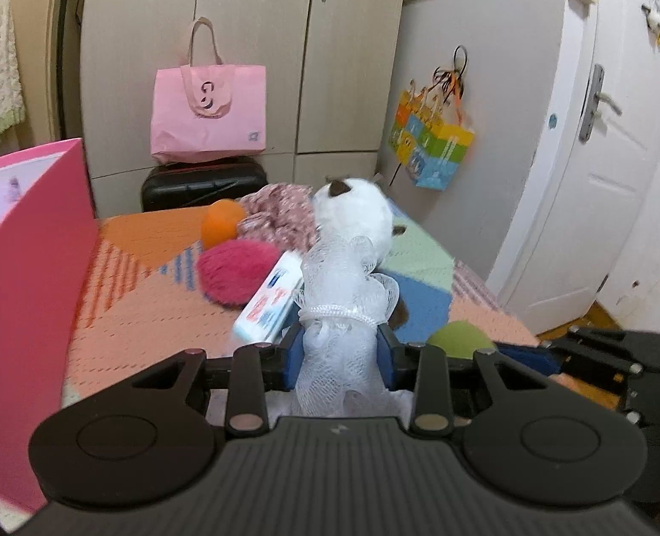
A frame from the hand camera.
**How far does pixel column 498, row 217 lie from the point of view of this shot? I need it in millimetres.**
691 millimetres

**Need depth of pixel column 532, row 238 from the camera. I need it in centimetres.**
70.9 centimetres

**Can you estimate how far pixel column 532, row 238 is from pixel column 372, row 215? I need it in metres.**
0.681 metres

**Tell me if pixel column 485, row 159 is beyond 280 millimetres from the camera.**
Yes

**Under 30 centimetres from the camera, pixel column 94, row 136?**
No

